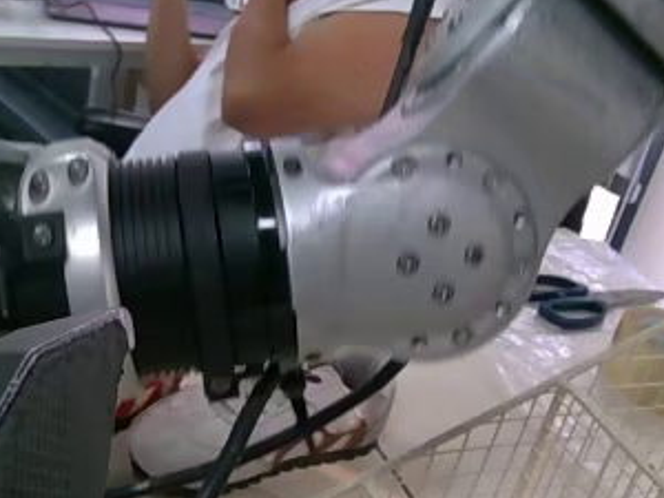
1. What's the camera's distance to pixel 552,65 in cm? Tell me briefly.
The depth is 20cm.
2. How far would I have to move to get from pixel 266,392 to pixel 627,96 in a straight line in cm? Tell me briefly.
It's about 12cm.
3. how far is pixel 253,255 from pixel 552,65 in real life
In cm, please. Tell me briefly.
That's roughly 8cm.
